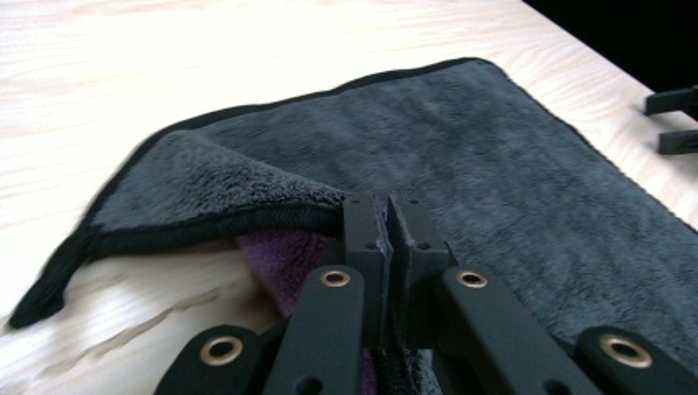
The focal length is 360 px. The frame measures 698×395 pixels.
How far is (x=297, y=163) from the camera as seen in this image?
0.209 meters

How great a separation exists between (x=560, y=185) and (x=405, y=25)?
0.233 meters

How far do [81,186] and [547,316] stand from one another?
0.241m

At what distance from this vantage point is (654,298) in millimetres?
219

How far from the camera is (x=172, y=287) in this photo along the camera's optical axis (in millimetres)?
149

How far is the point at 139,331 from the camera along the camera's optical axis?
0.136 metres

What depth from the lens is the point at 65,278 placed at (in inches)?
5.42

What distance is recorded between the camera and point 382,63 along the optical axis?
318 mm

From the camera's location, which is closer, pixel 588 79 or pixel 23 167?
pixel 23 167

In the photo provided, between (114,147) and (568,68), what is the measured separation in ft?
1.618

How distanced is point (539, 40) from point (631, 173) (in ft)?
0.787

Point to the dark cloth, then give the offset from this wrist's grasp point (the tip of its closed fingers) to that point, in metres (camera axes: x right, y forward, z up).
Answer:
(494, 173), offset (0.094, 0.139, 0.025)

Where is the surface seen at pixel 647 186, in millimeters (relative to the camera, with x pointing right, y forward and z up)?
(269, 319, 10)

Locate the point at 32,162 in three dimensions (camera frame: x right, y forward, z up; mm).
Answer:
(-147, 165, 17)

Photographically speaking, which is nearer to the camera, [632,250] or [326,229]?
[326,229]

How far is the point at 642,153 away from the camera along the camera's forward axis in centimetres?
35.7

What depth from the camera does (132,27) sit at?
25.0 cm
